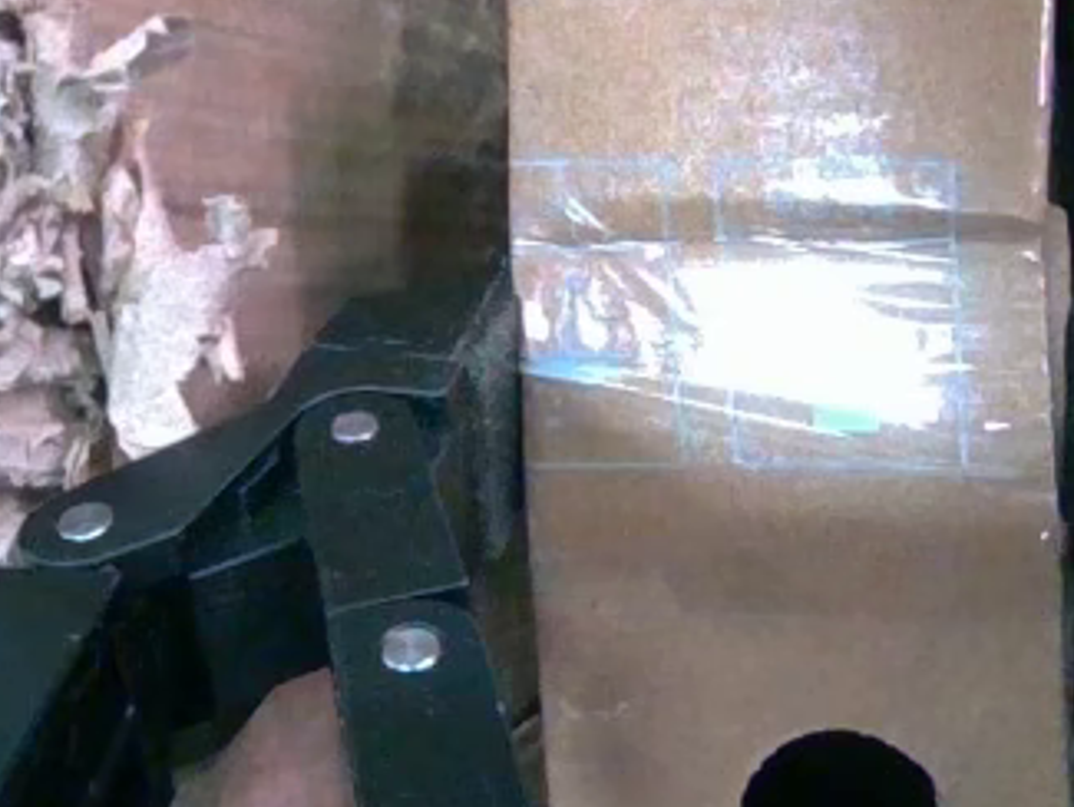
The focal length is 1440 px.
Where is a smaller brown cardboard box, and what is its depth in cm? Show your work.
Location: (774, 51)
Endpoints: (526, 388), (1048, 377)
Apparent span = sqrt((1048 - 526)^2 + (388 - 377)^2) = 522 px
Actual span ≈ 5.1 cm
Distance from the camera = focal length * actual span / apparent span = 1440 * 5.1 / 522 = 14.1 cm
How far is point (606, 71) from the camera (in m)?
0.14
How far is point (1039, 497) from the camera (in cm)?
13.6
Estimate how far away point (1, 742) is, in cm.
8.7
